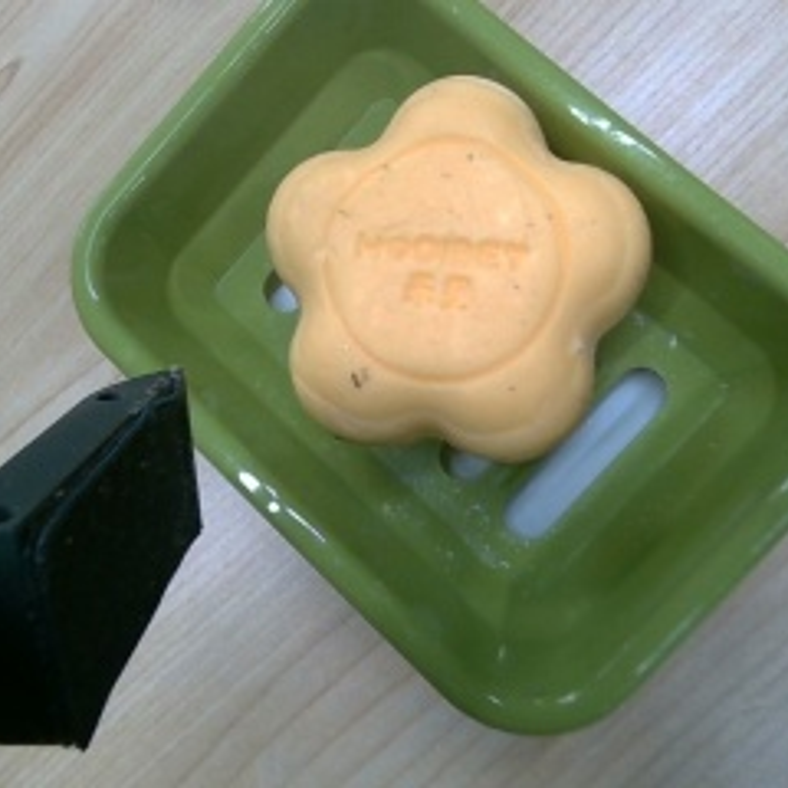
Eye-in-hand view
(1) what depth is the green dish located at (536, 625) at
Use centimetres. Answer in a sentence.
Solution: Measured from the camera, the green dish located at (536, 625) is 13.0cm away.
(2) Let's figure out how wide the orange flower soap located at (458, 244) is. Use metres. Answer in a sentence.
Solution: The orange flower soap located at (458, 244) is approximately 0.057m in width.
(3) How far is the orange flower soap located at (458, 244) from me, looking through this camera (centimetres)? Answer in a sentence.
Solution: Measured from the camera, the orange flower soap located at (458, 244) is 10.9cm away.
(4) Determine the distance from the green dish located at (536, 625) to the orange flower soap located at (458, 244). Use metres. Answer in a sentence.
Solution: A string stretched from the green dish located at (536, 625) to the orange flower soap located at (458, 244) would measure 0.070m.
